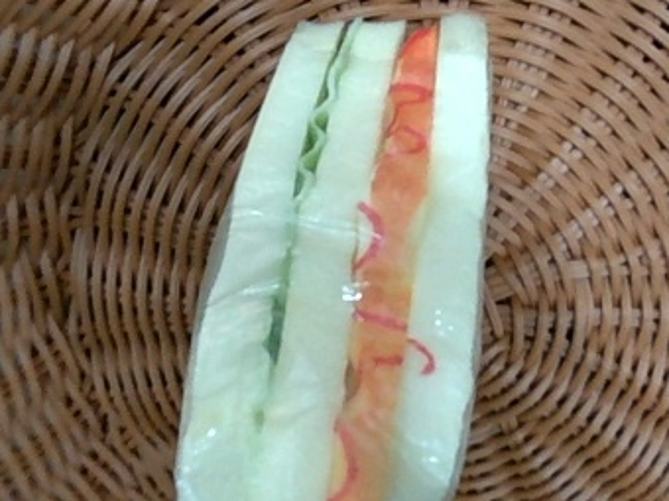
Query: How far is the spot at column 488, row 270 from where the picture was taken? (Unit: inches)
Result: 8.3 inches.
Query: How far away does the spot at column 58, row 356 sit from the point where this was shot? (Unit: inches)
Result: 9.2 inches.
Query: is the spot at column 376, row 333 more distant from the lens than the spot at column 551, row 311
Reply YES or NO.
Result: NO.
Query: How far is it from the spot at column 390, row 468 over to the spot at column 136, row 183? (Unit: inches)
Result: 5.0 inches.
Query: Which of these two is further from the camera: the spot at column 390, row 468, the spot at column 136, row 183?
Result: The spot at column 136, row 183.
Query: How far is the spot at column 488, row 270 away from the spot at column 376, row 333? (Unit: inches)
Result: 3.2 inches.
